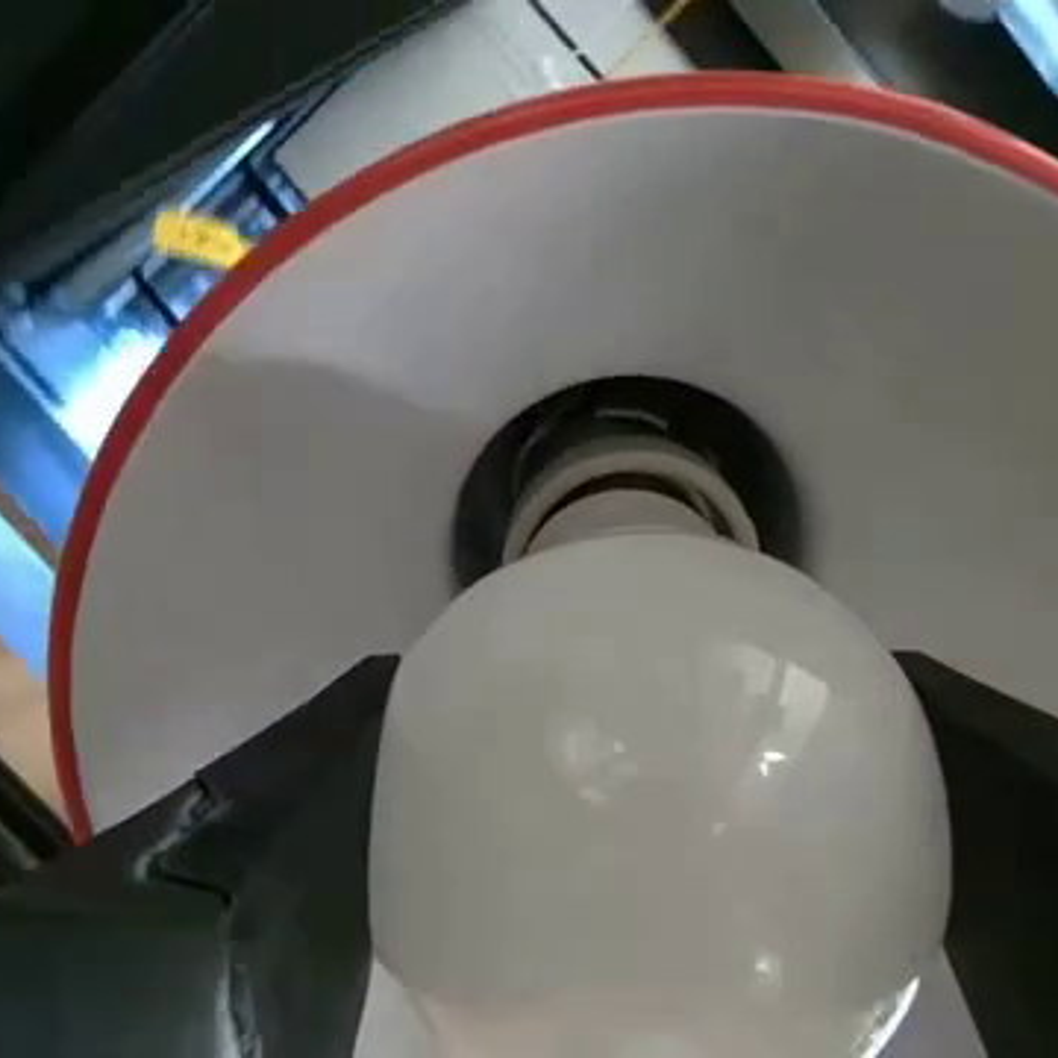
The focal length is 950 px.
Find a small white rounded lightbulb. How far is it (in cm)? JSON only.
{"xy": [656, 886], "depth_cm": 8.0}
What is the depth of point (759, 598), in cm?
9.2
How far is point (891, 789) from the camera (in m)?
0.084
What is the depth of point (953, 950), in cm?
8.9
